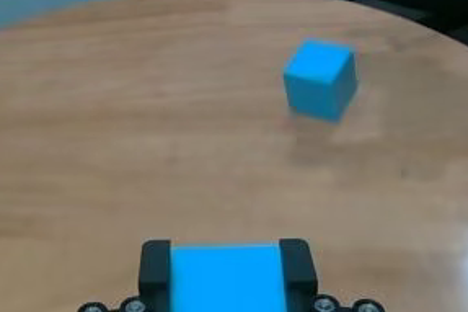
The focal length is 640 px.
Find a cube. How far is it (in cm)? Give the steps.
Pixel: (320, 80)
Edge pixels: (311, 114), (329, 45)
Span in pixels = sqrt((329 - 311)**2 + (114 - 45)**2) = 71 px
True span ~ 4.0 cm
Depth = focal length * true span / span in pixels = 640 * 4.0 / 71 = 36.1 cm
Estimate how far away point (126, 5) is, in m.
0.51
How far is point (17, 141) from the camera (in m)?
0.42
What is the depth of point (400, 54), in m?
0.39
